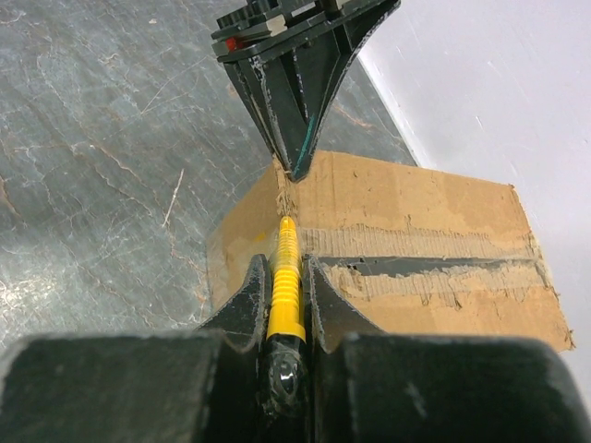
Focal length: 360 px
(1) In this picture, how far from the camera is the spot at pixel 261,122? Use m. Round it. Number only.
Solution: 0.21
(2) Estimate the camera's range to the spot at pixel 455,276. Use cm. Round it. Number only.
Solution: 26
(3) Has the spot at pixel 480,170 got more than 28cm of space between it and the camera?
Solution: Yes
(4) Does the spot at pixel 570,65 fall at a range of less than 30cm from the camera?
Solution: No
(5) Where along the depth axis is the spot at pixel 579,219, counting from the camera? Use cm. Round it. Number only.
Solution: 47
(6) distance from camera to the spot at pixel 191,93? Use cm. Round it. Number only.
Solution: 42
